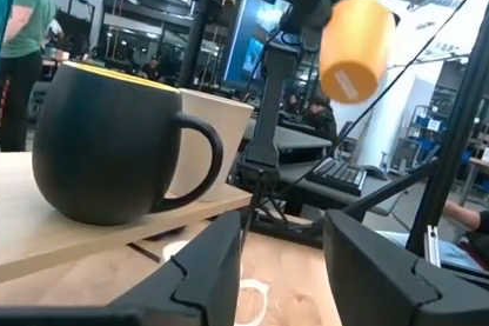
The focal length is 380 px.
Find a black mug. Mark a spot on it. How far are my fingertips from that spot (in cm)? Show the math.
Where the fingertips would meet: pixel (283, 231), depth ≈ 11.0 cm
Black mug: pixel (113, 119), depth ≈ 24.1 cm
Forward = object depth - fingertip depth = 24.1 - 11.0 = 13.1 cm
Right of the fingertips ≈ -9.5 cm
Down from the fingertips ≈ -4.8 cm
Distance = √(forward² + right² + down²) = √(13.1² + (-9.5)² + (-4.8)²) = 16.9 cm
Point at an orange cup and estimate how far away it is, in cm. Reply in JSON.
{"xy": [359, 30], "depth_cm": 40.3}
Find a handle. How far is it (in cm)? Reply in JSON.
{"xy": [189, 122], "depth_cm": 27.7}
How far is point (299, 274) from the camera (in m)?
0.643
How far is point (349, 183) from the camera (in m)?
1.116
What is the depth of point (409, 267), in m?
0.071
